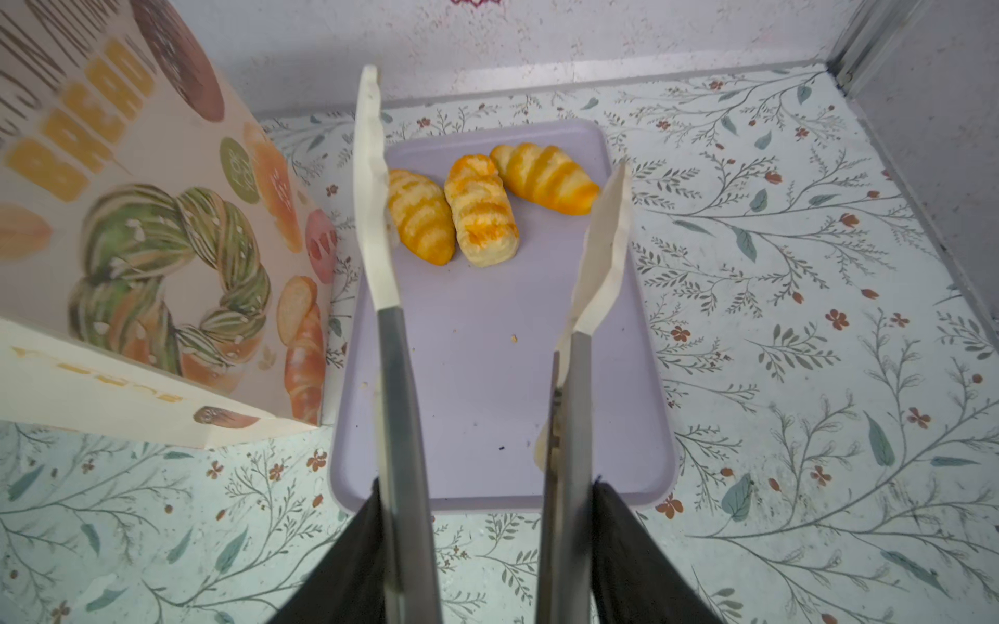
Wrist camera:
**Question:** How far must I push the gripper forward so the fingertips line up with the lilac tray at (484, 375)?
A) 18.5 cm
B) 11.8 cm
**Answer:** A

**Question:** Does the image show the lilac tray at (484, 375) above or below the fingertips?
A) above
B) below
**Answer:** A

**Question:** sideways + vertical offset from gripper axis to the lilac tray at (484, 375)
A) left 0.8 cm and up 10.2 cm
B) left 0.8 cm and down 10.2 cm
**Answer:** B

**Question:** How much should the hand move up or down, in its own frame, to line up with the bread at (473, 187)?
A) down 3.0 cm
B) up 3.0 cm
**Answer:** B

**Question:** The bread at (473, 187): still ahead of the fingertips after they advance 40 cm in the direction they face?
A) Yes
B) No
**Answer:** B

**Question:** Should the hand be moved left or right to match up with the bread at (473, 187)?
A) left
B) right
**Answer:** A

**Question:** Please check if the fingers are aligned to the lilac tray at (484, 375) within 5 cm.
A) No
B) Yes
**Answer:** A

